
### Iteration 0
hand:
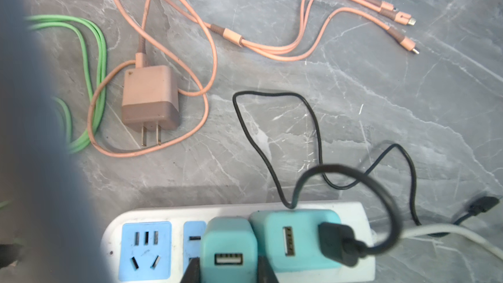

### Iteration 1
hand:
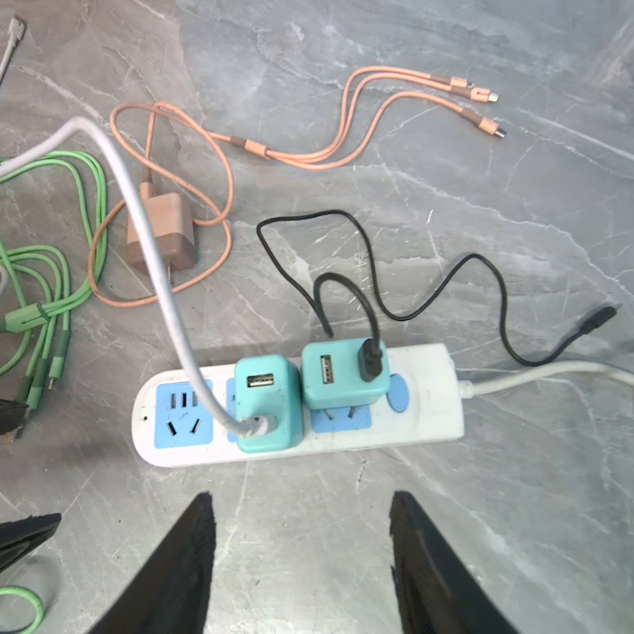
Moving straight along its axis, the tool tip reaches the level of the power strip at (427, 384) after 10.2 cm.
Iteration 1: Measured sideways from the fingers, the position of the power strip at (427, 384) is 7.0 cm to the right.
